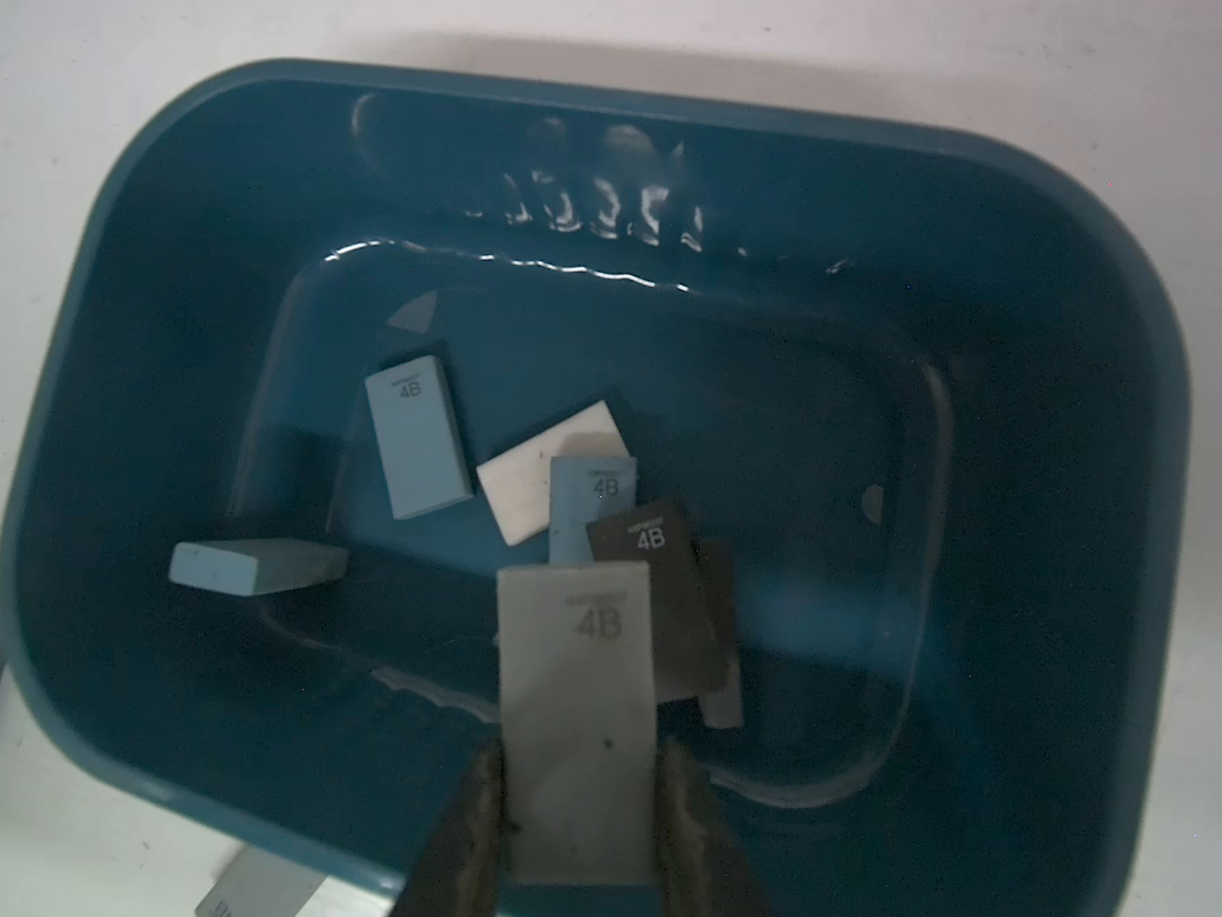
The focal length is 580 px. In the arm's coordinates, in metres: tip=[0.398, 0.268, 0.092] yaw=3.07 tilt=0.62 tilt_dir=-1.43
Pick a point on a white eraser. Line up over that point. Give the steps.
White eraser: pixel (576, 621)
Spot straight below the gripper: (576, 773)
Offset right in the picture: about 0.001 m
Offset up in the picture: about 0.024 m
Picture right, in the arm's axes = (cos(yaw), sin(yaw)) = (cos(3.07), sin(3.07)) = (-0.997, 0.072)
Picture up, in the arm's axes = (-sin(yaw), cos(yaw)) = (-0.072, -0.997)
Move = offset right * picture right + offset up * picture up = 0.001 * (-0.997, 0.072) + 0.024 * (-0.072, -0.997) = (-0.003, -0.024) m
New position = tip + move = (0.398, 0.268) + (-0.003, -0.024) = (0.395, 0.244) m
Distance to move = sqrt((-0.003)^2 + (-0.024)^2) = 0.024 m
Lined up before moving (within 0.02 m)? 0.024 >= 0.02, so no
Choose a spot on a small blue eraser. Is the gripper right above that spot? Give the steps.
Small blue eraser: pixel (409, 402)
Spot straight below the gripper: (576, 773)
Offset right in the picture: about -0.066 m
Offset up in the picture: about 0.076 m
Picture right, in the arm's axes = (cos(yaw), sin(yaw)) = (cos(3.07), sin(3.07)) = (-0.997, 0.072)
Picture up, in the arm's axes = (-sin(yaw), cos(yaw)) = (-0.072, -0.997)
Move = offset right * picture right + offset up * picture up = -0.066 * (-0.997, 0.072) + 0.076 * (-0.072, -0.997) = (0.060, -0.081) m
New position = tip + move = (0.398, 0.268) + (0.060, -0.081) = (0.458, 0.187) m
Distance to move = sqrt(0.060^2 + (-0.081)^2) = 0.101 m
Lined up (within 0.02 m)? 0.101 >= 0.02, so no
